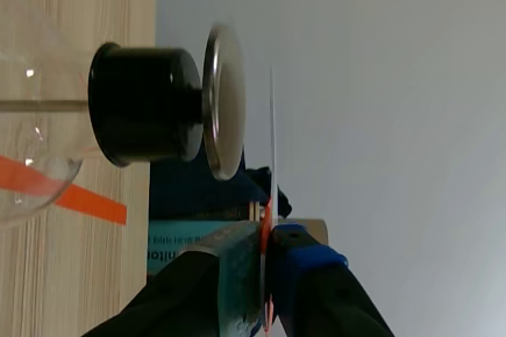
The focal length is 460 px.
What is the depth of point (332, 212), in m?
1.180
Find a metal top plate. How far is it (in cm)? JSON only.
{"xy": [222, 101], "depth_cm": 14.2}
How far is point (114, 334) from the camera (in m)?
0.074
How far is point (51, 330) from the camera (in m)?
0.319
